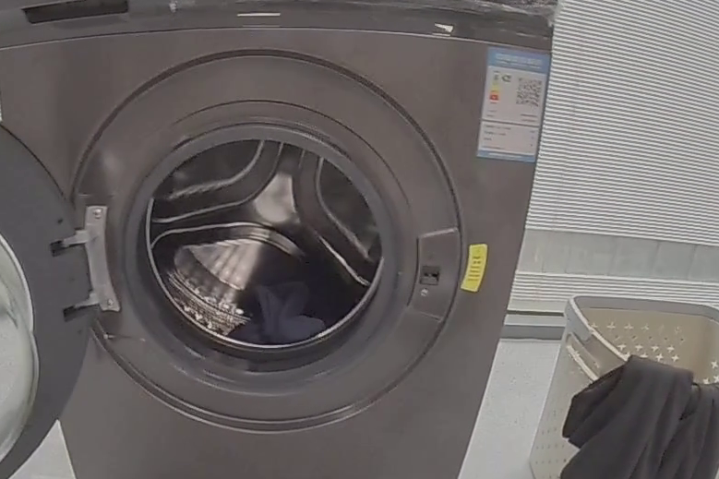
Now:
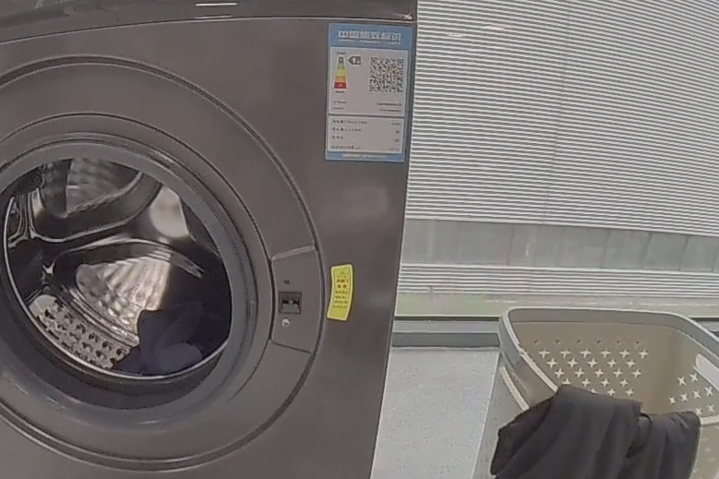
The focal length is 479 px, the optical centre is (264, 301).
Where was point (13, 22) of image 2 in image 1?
[211, 11]
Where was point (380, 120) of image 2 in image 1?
[521, 128]
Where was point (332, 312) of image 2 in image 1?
[466, 284]
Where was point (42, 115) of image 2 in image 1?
[227, 99]
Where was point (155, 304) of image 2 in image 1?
[247, 283]
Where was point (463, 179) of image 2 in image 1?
hidden
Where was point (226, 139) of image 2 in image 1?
[395, 134]
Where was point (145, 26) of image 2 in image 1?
[338, 31]
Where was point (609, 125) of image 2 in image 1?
[644, 137]
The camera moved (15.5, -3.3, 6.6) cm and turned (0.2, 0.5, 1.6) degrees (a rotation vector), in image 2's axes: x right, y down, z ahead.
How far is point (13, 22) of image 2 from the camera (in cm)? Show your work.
Match in image 1: (211, 11)
Lens distortion: too large to triangulate
Estimated depth ≈ 34.8 cm
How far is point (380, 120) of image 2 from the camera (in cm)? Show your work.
Match in image 1: (521, 128)
Lens distortion: too large to triangulate
Estimated depth ≈ 36.9 cm
